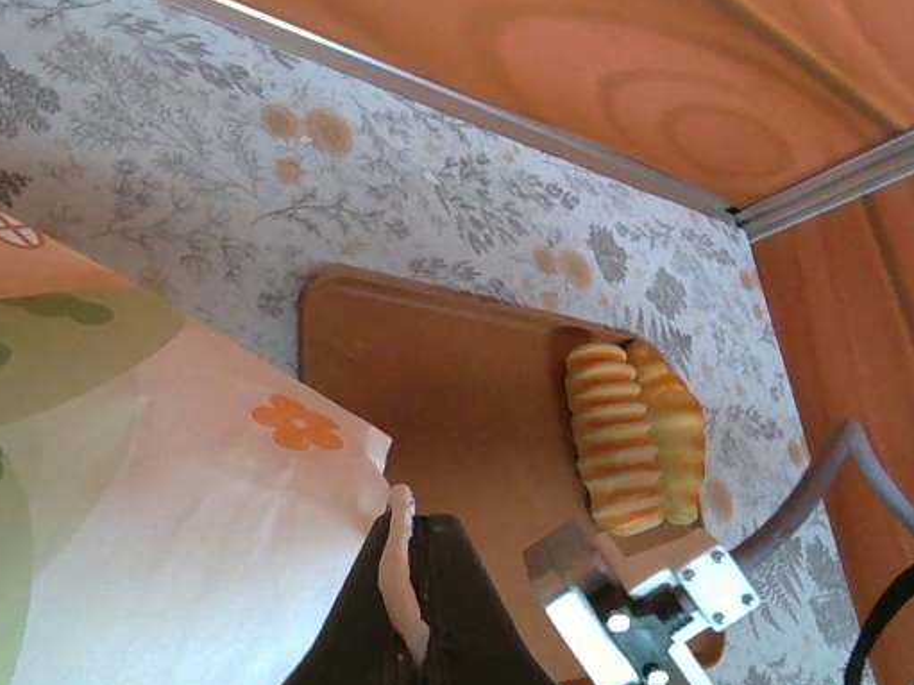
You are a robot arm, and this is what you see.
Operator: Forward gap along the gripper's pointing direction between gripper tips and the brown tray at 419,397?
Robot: About 32.2 cm, forward only.
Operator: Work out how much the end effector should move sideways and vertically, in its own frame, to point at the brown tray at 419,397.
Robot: Go 0.7 cm right and 19.2 cm down.
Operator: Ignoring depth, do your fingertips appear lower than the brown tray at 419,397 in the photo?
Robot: Yes.
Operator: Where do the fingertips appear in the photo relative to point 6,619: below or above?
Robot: The fingertips appear above point 6,619 in the photo.
